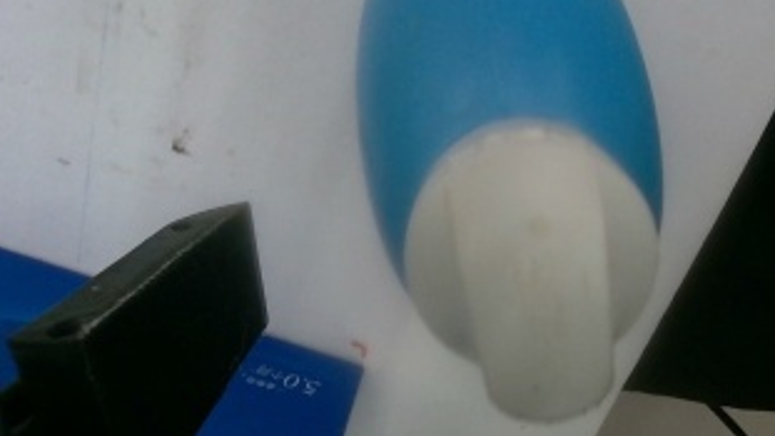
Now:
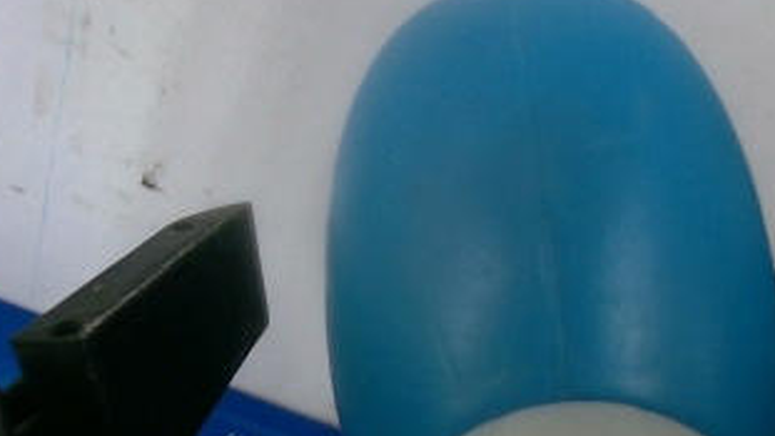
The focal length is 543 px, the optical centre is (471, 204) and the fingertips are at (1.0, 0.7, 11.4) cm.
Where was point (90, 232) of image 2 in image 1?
[128, 196]
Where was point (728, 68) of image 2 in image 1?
[672, 13]
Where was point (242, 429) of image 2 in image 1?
[273, 362]
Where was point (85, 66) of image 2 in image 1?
[120, 46]
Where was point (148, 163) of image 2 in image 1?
[177, 130]
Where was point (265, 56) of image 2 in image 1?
[275, 27]
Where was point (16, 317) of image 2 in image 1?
[66, 280]
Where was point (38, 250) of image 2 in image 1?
[83, 216]
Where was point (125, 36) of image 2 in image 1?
[153, 17]
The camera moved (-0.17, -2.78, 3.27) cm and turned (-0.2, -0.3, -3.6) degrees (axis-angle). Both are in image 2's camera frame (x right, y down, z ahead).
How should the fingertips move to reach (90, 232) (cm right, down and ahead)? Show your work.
In image 1: (128, 196)
Lens distortion: small
With the camera's turn undone = (128, 196) rotated by (0.2, 0.3, 3.6) degrees = (133, 173)
Disparity in y = 173 − 232 = -59 px
Pixels from centre = 173 − 204 = -31 px
Depth = (focal length × move down − pixels from centre × move ahead) / disparity = (543 × (-2.78) − (-31) × 3.27) / (-59) = (-1509.54 − (-101.37)) / (-59) = -1408.17 / (-59) = 23.9 cm
Right of the camera = (x − centre x) × depth / focal length = (90 − 471) × 23.9 / 543 = -16.8 cm
Down from the camera = (y − centre y) × depth / focal length = (232 − 204) × 23.9 / 543 = 1.2 cm
From the fingertips = (right, down, depth) − fingertips = (-16.8, 1.2, 23.9) − (1.0, 0.7, 11.4) = (-17.8, 0.5, 12.5) cm
Would the fingertips close on that exact spot? no
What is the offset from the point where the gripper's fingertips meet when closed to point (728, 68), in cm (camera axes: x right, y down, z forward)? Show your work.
In image 1: (672, 13)
Lens distortion: small
With the camera's turn undone = (672, 13) rotated by (0.2, 0.3, 3.6) degrees = (687, 24)
Disparity in y = 24 − 68 = -44 px
Pixels from centre = 24 − 204 = -180 px
Depth = (focal length × move down − pixels from centre × move ahead) / disparity = (543 × (-2.78) − (-180) × 3.27) / (-44) = (-1509.54 − (-588.6)) / (-44) = -920.94 / (-44) = 20.9 cm
Right of the camera = (x − centre x) × depth / focal length = (728 − 471) × 20.9 / 543 = 9.9 cm
Down from the camera = (y − centre y) × depth / focal length = (68 − 204) × 20.9 / 543 = -5.2 cm
From the fingertips = (right, down, depth) − fingertips = (9.9, -5.2, 20.9) − (1.0, 0.7, 11.4) = (8.9, -5.9, 9.5) cm
Would the fingertips close on that exact spot? no
